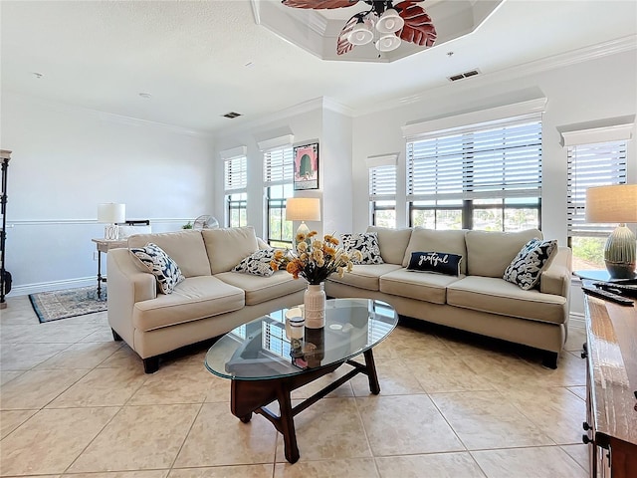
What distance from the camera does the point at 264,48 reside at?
314 cm

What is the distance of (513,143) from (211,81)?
367 centimetres

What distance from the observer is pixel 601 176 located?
3.12 metres

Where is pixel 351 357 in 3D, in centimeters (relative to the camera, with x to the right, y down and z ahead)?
(17, 60, 162)

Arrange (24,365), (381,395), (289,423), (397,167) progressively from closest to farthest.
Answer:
(289,423) < (381,395) < (24,365) < (397,167)

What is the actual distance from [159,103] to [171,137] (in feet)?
4.39

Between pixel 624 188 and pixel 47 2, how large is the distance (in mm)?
4617

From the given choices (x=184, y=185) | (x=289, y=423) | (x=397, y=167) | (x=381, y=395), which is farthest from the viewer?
(x=184, y=185)

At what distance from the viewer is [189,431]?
1.69 m

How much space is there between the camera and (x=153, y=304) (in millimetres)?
2291

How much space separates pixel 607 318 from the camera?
4.10 ft

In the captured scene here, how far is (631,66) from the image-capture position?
295cm

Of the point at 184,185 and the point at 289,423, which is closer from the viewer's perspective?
the point at 289,423

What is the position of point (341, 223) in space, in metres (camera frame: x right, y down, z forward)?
(0.36, -0.24, 4.91)

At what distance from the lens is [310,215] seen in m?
4.23

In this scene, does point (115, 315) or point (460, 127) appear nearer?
point (115, 315)

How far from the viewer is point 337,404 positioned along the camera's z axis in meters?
1.94

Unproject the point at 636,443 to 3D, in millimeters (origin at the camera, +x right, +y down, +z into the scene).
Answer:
(534, 344, 535)

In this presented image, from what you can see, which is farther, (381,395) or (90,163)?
(90,163)

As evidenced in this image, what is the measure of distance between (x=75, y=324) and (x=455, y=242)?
161 inches

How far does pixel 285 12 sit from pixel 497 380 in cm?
347

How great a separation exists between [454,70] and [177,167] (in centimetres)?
497

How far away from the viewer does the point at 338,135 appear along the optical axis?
4.82 metres
